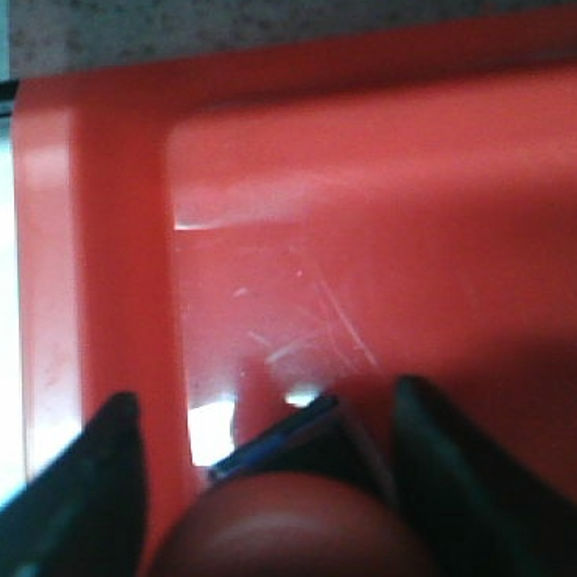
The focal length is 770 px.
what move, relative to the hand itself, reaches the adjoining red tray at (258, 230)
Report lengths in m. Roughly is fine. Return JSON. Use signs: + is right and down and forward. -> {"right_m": 0.00, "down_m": -0.01, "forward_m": 0.06}
